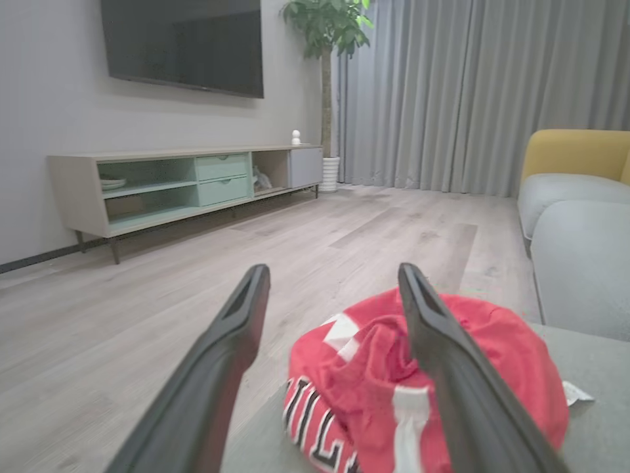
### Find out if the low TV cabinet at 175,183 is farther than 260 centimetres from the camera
no

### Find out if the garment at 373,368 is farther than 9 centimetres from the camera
yes

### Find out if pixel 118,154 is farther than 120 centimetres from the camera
yes

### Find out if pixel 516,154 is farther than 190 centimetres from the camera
yes

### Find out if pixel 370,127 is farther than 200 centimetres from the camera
yes

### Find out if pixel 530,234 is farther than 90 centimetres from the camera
yes

